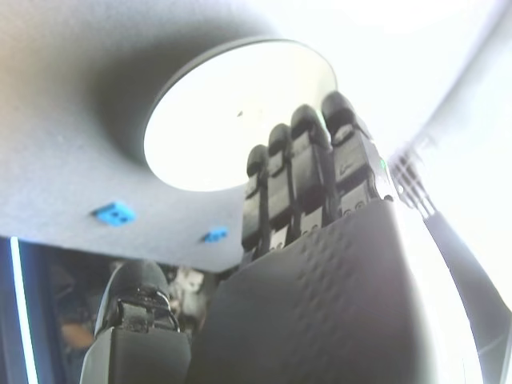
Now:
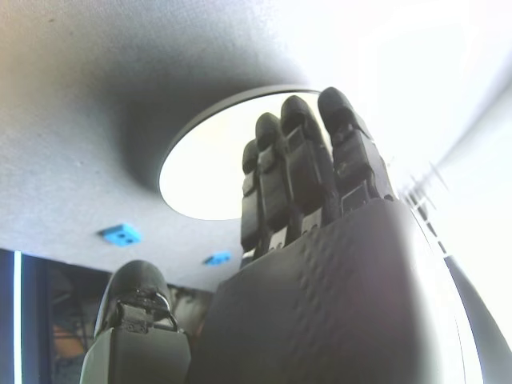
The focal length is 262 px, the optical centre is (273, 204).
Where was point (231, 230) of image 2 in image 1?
[226, 202]
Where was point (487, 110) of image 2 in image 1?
[472, 62]
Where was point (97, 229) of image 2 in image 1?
[89, 209]
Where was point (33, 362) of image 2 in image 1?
[44, 347]
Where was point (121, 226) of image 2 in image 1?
[113, 205]
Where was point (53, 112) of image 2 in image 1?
[27, 82]
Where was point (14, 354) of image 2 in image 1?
[25, 341]
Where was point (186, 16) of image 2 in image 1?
out of view
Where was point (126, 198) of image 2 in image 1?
[113, 173]
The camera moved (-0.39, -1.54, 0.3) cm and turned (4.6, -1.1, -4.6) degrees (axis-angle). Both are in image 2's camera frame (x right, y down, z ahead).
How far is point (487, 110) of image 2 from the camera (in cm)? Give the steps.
In image 1: (472, 62)
Lens distortion: small
Without the rotation = (472, 62) rotated by (-4.6, 1.1, 4.6) degrees = (482, 102)
Parallax in y = 102 − 110 = -8 px, too small to triangulate
Depth ≈ 40.6 cm
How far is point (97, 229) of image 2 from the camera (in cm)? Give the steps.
In image 1: (89, 209)
Lens distortion: small
Without the rotation = (89, 209) rotated by (-4.6, 1.1, 4.6) degrees = (95, 215)
Parallax in y = 215 − 229 = -14 px
Pixels from centre = 215 − 204 = 11 px
Depth = (focal length × move down − pixels from centre × move ahead) / parallax = (262 × (-1.54) − 11 × 0.3) / (-14) = (-403.48 − 3.3) / (-14) = -406.78 / (-14) = 29.1 cm
